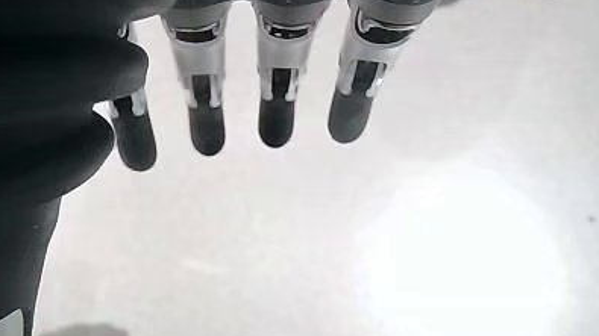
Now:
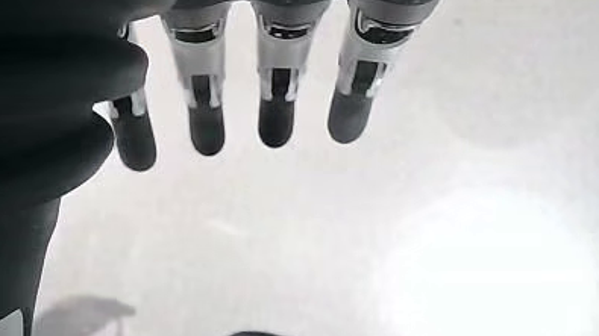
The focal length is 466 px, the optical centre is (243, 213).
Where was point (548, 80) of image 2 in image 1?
[470, 91]
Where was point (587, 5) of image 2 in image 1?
[498, 17]
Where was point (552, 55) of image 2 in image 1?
[472, 67]
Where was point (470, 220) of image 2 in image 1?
[415, 230]
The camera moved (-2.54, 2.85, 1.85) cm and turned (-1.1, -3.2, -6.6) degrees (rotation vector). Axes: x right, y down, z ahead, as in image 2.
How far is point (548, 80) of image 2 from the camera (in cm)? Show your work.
Match in image 1: (470, 91)
Lens distortion: small
With the camera's turn undone = (470, 91) rotated by (1.1, 3.2, 6.6) degrees = (518, 107)
Disparity in x = 518 - 548 = -30 px
Pixels from centre = 518 - 243 = 275 px
Depth = (focal length · move right - pixels from centre · move ahead) / disparity = (466 · (-2.54) - 275 · 1.85) / (-30) = (-1183.64 - 508.75) / (-30) = -1692.39 / (-30) = 56.4 cm
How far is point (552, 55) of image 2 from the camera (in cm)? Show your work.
Match in image 1: (472, 67)
Lens distortion: small
With the camera's turn undone = (472, 67) rotated by (1.1, 3.2, 6.6) degrees = (523, 82)
Disparity in x = 523 - 552 = -29 px
Pixels from centre = 523 - 243 = 280 px
Depth = (focal length · move right - pixels from centre · move ahead) / disparity = (466 · (-2.54) - 280 · 1.85) / (-29) = (-1183.64 - 518) / (-29) = -1701.64 / (-29) = 58.7 cm
